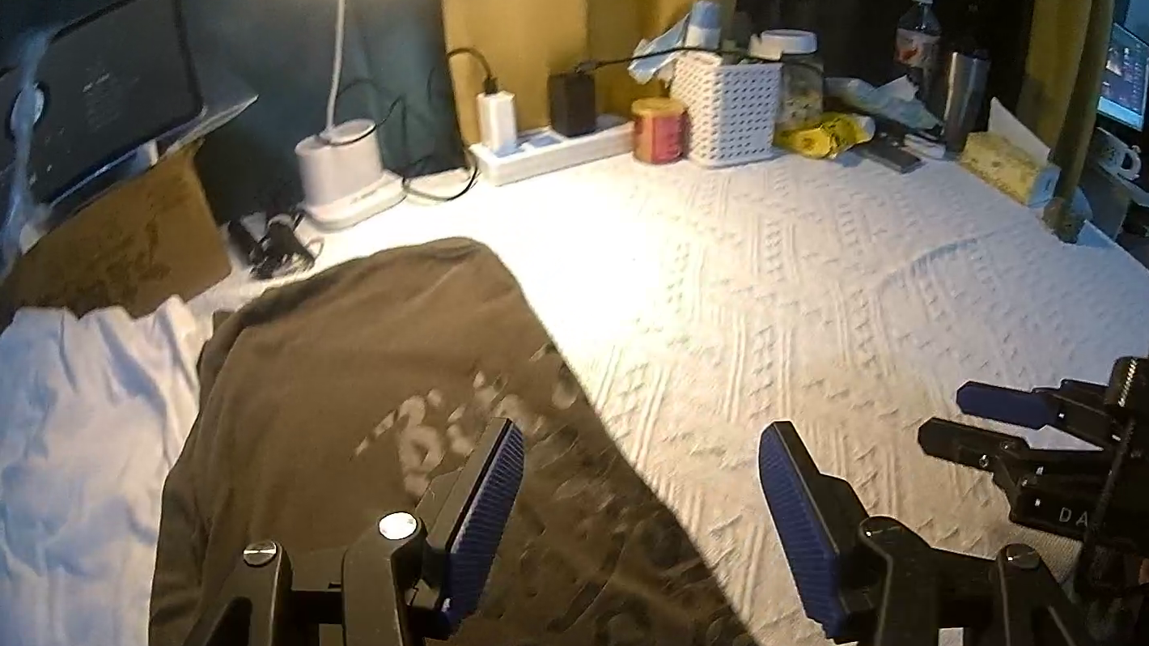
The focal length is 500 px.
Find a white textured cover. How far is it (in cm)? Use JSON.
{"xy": [807, 320], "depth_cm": 32.3}
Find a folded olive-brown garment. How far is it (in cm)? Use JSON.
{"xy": [379, 418], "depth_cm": 22.6}
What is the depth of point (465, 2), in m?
0.398
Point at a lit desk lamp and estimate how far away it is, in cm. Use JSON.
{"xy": [346, 167], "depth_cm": 41.2}
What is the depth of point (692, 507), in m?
0.217
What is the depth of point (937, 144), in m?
0.559
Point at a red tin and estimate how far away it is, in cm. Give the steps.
Position in the image: (658, 130)
Edge pixels: (633, 130), (686, 130)
Size in the image = 686 - 633 = 53 px
True size: about 5.7 cm
Depth = focal length * true size / size in the image = 500 * 5.7 / 53 = 53.8 cm
